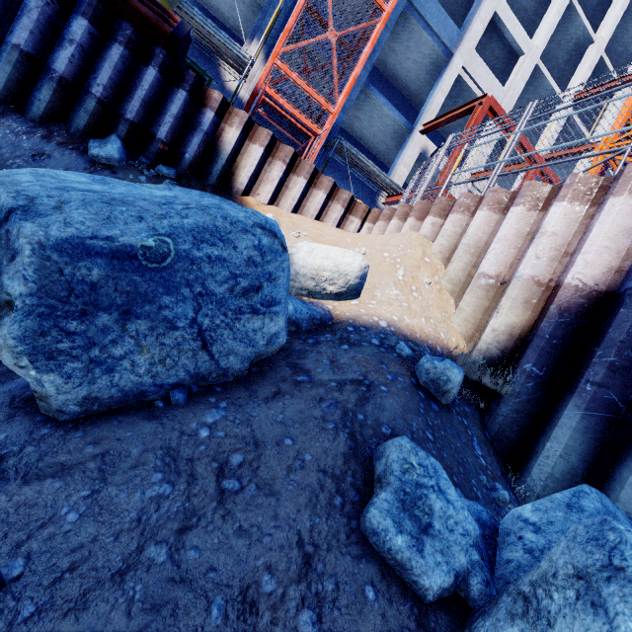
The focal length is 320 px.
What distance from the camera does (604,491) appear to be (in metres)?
2.24

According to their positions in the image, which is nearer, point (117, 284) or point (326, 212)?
point (117, 284)

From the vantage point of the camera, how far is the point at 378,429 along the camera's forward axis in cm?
171

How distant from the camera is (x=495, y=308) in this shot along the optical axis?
11.6 feet

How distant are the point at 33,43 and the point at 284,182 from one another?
4.11m

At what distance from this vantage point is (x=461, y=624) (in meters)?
1.08

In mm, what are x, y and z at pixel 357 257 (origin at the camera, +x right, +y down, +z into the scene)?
(429, -601, 3230)

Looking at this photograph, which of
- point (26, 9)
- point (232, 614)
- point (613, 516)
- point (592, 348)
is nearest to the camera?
point (232, 614)

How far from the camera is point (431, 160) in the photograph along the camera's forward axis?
854 centimetres

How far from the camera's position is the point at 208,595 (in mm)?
980

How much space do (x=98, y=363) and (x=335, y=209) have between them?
6.18 meters

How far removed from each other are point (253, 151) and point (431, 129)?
1281 centimetres

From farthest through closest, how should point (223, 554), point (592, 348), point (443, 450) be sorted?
point (592, 348) → point (443, 450) → point (223, 554)

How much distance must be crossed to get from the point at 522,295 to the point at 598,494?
2437 millimetres

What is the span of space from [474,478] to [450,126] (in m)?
23.3

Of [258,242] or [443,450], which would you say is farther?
[443,450]

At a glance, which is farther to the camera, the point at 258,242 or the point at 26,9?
the point at 26,9

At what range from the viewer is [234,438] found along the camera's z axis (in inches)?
57.3

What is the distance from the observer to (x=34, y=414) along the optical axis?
52.3 inches

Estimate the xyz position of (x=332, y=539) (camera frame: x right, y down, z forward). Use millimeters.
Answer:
(61, 842, 1189)

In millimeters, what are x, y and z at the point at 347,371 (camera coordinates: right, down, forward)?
(214, 384, 2174)

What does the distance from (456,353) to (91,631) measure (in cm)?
342

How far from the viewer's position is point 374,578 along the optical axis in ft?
3.69
